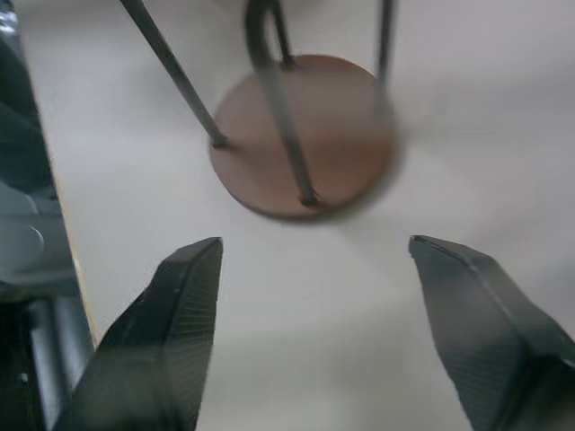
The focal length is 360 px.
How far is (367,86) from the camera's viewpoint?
0.20 meters

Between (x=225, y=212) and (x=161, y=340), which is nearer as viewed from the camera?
(x=161, y=340)

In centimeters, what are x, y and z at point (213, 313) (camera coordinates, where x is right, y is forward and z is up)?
(-1.7, 8.9, -2.5)

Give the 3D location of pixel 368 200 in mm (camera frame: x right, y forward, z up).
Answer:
(44, 180, 8)

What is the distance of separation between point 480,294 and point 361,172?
0.12 meters

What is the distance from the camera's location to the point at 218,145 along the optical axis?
20.3cm

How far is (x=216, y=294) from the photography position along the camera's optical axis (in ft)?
0.30

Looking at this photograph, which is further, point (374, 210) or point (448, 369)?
point (374, 210)

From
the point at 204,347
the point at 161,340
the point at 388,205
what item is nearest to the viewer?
the point at 161,340

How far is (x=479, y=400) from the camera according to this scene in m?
0.07

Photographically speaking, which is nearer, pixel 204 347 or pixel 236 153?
pixel 204 347

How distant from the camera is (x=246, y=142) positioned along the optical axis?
0.20 meters

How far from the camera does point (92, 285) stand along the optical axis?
7.62 inches

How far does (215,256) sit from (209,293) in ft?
0.04

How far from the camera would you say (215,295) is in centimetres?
9.0

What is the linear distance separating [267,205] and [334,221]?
0.04 metres

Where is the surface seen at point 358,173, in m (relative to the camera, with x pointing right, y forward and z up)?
(0.040, 0.186, 0.022)

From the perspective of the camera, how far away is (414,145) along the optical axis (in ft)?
0.61

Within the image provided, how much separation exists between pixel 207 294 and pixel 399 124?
5.98 inches

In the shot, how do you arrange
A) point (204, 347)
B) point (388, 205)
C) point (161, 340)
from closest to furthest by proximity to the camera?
point (161, 340) < point (204, 347) < point (388, 205)

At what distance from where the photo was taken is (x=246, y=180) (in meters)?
0.20

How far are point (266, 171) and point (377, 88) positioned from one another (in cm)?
7.9
